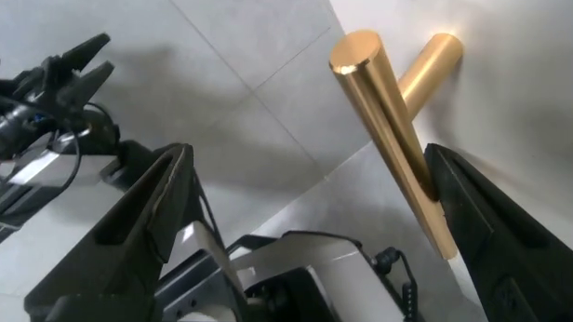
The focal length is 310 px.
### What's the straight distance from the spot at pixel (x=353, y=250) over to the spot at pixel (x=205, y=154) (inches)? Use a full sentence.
Taking depth into account, the spot at pixel (x=353, y=250) and the spot at pixel (x=205, y=154) are 15.3 inches apart.

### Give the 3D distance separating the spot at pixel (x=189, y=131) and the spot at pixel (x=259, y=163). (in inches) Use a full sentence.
distance from the spot at pixel (x=189, y=131) to the spot at pixel (x=259, y=163) is roughly 7.7 inches

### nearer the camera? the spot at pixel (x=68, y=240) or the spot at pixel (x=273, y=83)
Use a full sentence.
The nearer to the camera, of the spot at pixel (x=68, y=240) and the spot at pixel (x=273, y=83), is the spot at pixel (x=273, y=83).

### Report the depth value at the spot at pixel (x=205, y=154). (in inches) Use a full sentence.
In camera coordinates, the spot at pixel (x=205, y=154) has a depth of 27.8 inches.

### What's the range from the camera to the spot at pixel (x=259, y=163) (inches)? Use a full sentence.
From where the picture was taken, the spot at pixel (x=259, y=163) is about 30.4 inches away.

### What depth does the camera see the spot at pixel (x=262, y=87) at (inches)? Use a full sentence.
The distance from the camera to the spot at pixel (x=262, y=87) is 24.7 inches.

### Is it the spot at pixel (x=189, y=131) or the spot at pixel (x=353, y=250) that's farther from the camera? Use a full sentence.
In terms of distance to the camera, between the spot at pixel (x=189, y=131) and the spot at pixel (x=353, y=250) the larger belongs to the spot at pixel (x=189, y=131).

